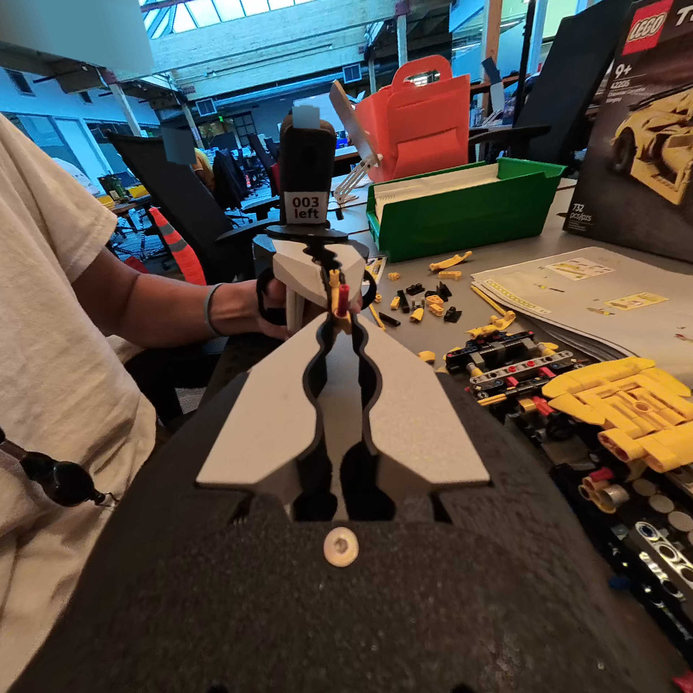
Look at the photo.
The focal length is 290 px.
Next, the distance between the spot at pixel (213, 245) and the spot at pixel (428, 201). Measure in meters. Answer: 0.87 meters
Between the spot at pixel (650, 564) and the spot at pixel (83, 373), what's the distance in meters? Answer: 0.40 meters
Along the viewing direction, how far away is the spot at pixel (213, 245) in meters? Answer: 1.06 meters
Which lies at a shorter distance from the camera: the spot at pixel (46, 335) or the spot at pixel (436, 330)? Answer: the spot at pixel (46, 335)
Give me the range from the camera to the spot at pixel (650, 564). Measure in meters. Answer: 0.13 meters
